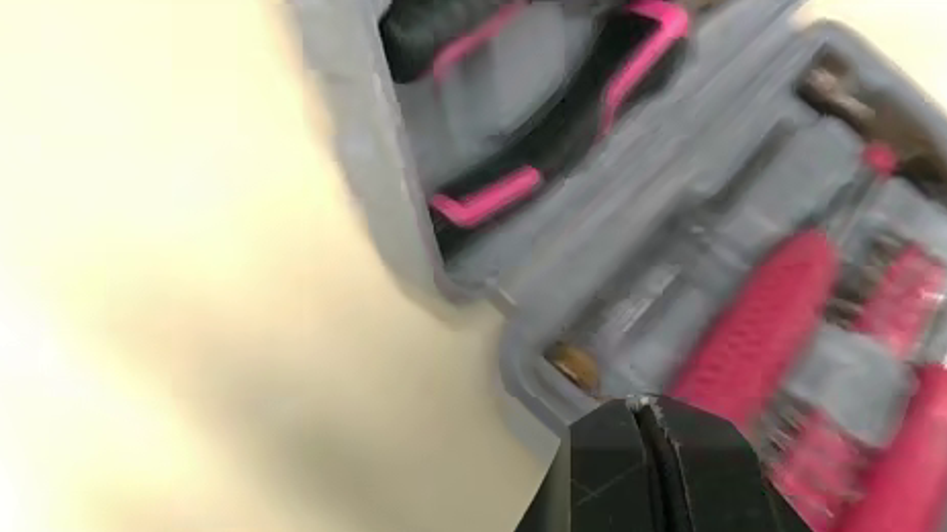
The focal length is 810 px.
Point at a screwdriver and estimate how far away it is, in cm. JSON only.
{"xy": [757, 338], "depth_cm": 20.7}
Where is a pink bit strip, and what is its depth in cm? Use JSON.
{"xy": [467, 211], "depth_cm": 16.9}
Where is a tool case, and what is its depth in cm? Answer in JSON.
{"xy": [403, 138], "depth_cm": 14.6}
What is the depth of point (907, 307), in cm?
23.9
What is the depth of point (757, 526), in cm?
6.8
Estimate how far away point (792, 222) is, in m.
0.237
